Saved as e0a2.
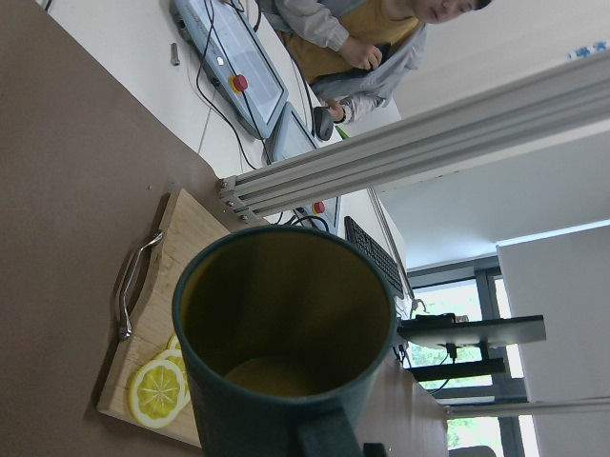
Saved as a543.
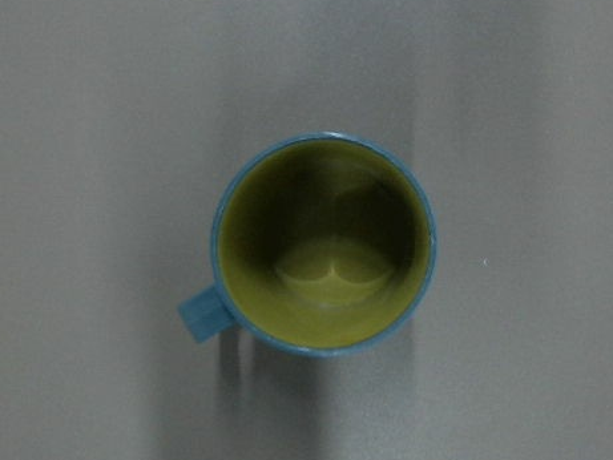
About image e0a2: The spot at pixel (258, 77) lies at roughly 93.6 cm from the camera.
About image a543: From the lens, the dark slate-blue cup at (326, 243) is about 32.4 cm away.
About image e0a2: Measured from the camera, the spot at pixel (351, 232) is 127.4 cm away.
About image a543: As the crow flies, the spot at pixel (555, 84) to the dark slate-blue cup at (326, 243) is 14.2 cm.
